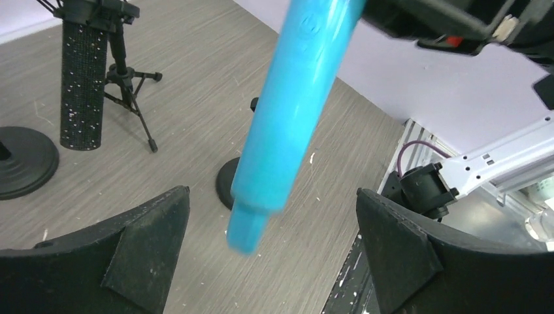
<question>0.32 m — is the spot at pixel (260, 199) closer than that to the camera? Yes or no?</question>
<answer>yes</answer>
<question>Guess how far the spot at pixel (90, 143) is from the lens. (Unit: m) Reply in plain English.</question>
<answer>The spot at pixel (90, 143) sits 0.308 m from the camera.</answer>
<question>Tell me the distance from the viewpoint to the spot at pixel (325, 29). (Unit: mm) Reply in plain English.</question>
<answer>The spot at pixel (325, 29) is at a depth of 122 mm.</answer>
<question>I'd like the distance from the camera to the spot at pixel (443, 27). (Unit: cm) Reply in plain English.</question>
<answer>The spot at pixel (443, 27) has a depth from the camera of 11.9 cm.</answer>
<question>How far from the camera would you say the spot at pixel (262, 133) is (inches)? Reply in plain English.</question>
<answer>Along the camera's viewing axis, the spot at pixel (262, 133) is 5.4 in out.</answer>
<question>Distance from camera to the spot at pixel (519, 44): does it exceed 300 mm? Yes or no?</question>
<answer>no</answer>
